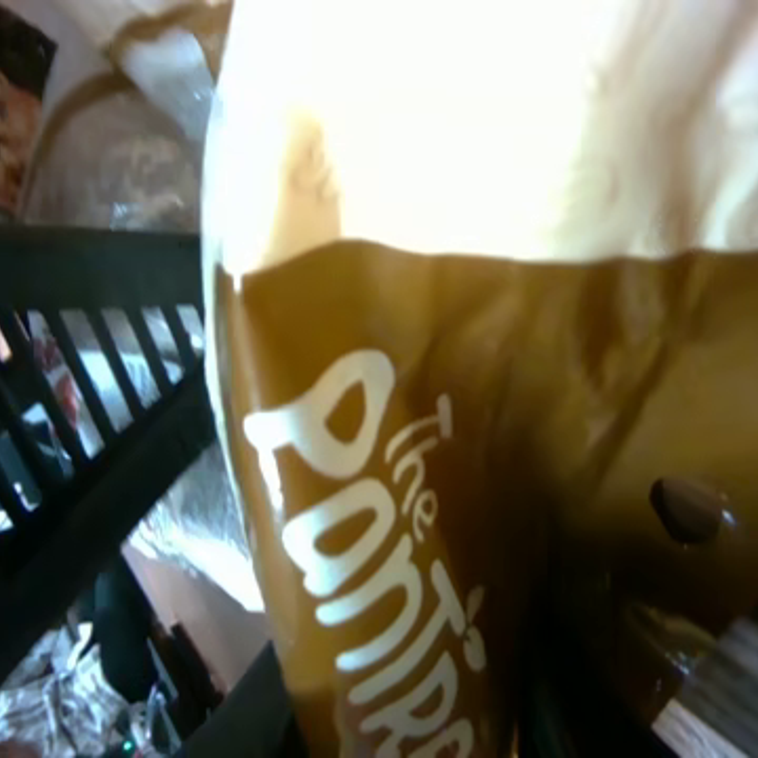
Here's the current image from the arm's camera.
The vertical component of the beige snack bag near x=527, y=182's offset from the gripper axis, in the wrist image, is 6 centimeters up.
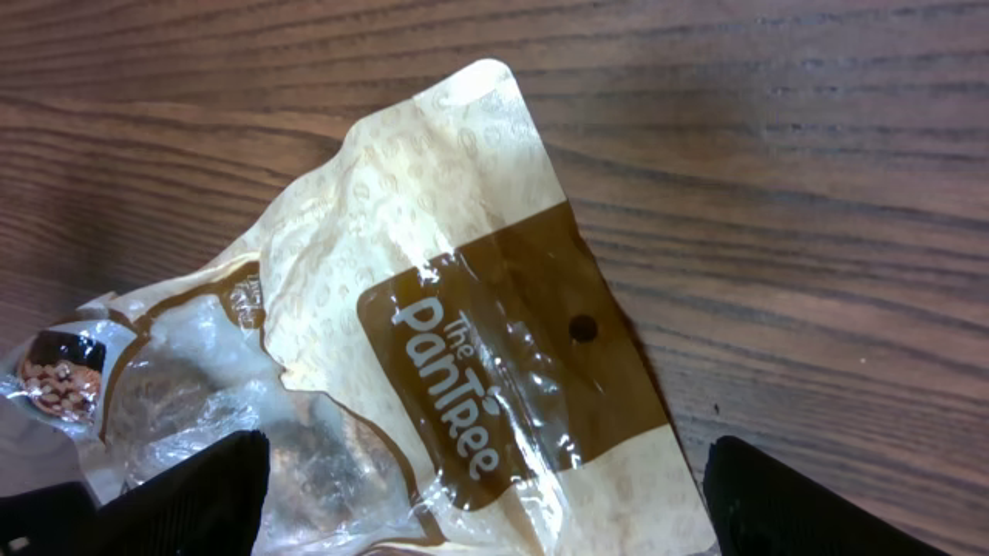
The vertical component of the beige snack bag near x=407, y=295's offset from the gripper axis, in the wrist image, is 1 centimeter up.
